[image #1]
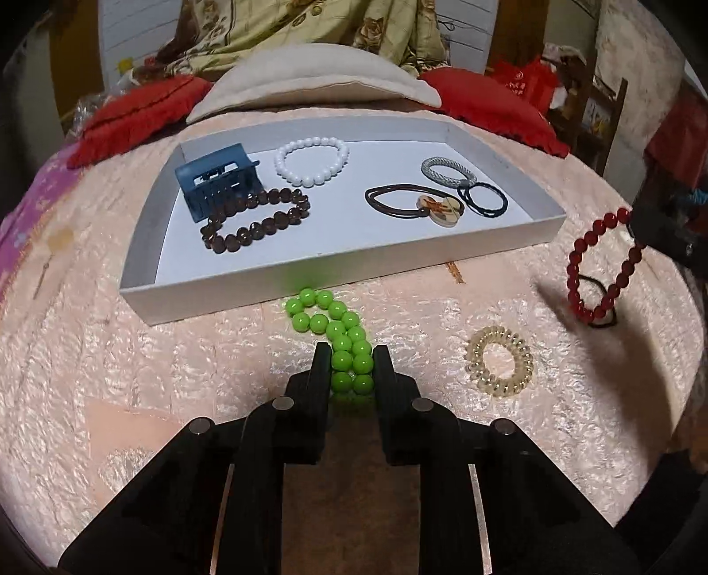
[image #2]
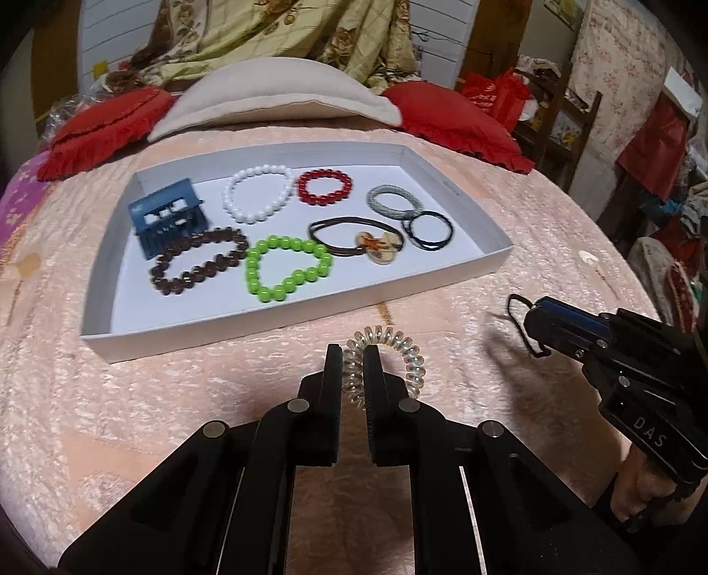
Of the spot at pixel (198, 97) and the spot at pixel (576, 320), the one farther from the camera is the spot at pixel (198, 97).
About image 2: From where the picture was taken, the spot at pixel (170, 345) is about 0.129 m away.
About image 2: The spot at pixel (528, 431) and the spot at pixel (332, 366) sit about 0.146 m from each other.
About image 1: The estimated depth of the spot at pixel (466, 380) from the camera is 0.122 m.
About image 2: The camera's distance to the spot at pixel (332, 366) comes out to 0.101 m.
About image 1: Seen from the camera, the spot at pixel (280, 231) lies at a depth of 0.177 m.
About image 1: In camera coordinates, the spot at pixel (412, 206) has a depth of 0.207 m.
